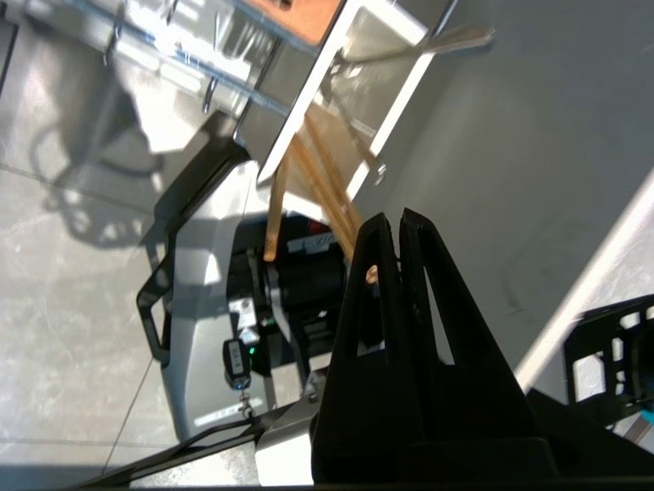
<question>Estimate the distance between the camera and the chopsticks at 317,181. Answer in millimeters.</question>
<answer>353</answer>
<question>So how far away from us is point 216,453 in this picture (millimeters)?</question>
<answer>391</answer>
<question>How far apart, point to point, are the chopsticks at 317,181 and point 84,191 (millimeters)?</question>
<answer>646</answer>
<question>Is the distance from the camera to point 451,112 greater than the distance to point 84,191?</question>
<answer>no</answer>
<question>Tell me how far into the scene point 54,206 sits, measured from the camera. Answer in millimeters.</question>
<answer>828</answer>
